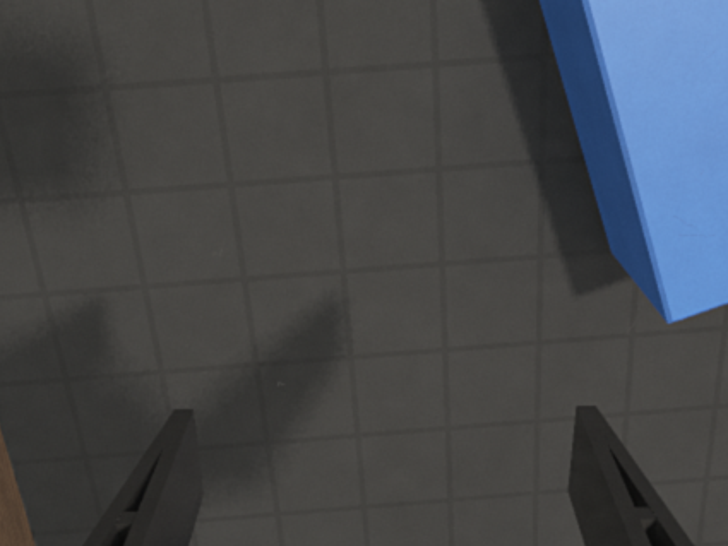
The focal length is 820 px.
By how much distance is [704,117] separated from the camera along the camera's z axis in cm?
20.3

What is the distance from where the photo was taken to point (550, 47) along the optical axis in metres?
0.25

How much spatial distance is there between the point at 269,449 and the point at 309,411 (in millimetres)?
22

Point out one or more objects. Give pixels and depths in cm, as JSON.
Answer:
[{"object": "block", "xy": [675, 112], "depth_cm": 20.3}]

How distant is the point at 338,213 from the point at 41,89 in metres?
0.10

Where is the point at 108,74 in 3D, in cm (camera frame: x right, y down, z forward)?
(-7.7, -6.0, 24.8)

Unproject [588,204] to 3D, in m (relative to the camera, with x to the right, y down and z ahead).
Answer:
(0.074, -0.023, 0.270)

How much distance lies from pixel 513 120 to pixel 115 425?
17.6 centimetres

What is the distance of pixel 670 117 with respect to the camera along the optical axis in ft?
0.67

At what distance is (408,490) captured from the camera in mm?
316

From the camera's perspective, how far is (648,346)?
29.3 centimetres

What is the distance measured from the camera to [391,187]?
0.27 meters

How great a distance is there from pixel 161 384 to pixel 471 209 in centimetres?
12.5

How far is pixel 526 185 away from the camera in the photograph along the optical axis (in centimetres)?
26.6

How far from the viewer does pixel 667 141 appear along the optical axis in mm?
206
